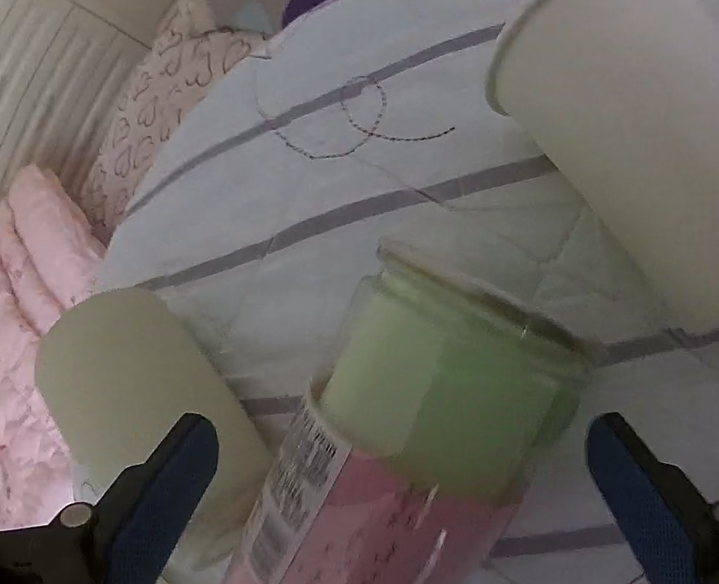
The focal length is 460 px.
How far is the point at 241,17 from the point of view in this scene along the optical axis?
0.835 m

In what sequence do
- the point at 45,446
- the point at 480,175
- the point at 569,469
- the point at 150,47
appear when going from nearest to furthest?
the point at 569,469, the point at 480,175, the point at 45,446, the point at 150,47

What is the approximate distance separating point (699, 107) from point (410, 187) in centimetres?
10.8

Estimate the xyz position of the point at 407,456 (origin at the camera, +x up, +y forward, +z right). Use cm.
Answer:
(-3.5, 9.3, 1.0)

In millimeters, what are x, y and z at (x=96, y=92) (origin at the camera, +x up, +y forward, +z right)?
(724, 1389, -991)

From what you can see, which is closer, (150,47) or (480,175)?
(480,175)

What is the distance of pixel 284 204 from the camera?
0.196 metres

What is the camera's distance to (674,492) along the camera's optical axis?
2.62 inches

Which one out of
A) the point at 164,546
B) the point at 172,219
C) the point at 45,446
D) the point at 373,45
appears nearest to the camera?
the point at 164,546

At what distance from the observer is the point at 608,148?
0.090m

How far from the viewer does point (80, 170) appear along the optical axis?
149.4 centimetres

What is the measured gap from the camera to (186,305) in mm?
218

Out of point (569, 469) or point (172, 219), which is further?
point (172, 219)

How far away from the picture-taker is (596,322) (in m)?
0.129

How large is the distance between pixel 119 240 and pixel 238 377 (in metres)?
0.140

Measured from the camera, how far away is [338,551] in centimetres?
9.5

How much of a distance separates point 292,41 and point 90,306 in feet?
0.529

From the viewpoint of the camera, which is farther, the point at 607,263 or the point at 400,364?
the point at 607,263

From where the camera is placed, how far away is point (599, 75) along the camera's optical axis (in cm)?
8.4

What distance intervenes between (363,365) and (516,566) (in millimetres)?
95

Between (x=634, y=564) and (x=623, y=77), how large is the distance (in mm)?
142

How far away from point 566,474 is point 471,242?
0.275ft

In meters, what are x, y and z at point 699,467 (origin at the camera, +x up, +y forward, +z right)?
(-0.055, 0.105, 0.102)
